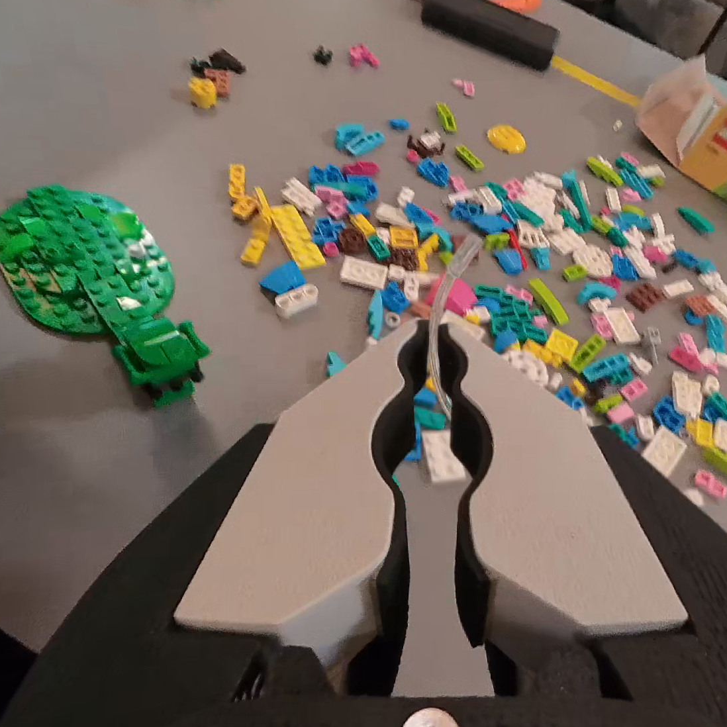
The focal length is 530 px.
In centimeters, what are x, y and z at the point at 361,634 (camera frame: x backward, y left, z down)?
(-7.3, 0.0, 3.7)

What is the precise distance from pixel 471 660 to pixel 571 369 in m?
0.160

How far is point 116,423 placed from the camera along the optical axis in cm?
23.4

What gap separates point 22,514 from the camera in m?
0.209

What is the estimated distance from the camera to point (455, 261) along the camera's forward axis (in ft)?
0.598

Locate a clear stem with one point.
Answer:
(450, 277)

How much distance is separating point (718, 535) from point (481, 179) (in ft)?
1.140

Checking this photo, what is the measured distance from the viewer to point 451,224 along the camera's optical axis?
342 mm

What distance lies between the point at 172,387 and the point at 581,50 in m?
0.559

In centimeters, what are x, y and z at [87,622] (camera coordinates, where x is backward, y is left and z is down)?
(-7.0, 3.3, 3.2)

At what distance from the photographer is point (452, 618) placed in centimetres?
20.2

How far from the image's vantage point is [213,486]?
8.8 cm

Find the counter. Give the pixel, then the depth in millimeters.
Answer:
(6,95), 345 millimeters

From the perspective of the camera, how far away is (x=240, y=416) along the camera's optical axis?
243 mm

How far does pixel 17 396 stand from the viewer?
0.235 m
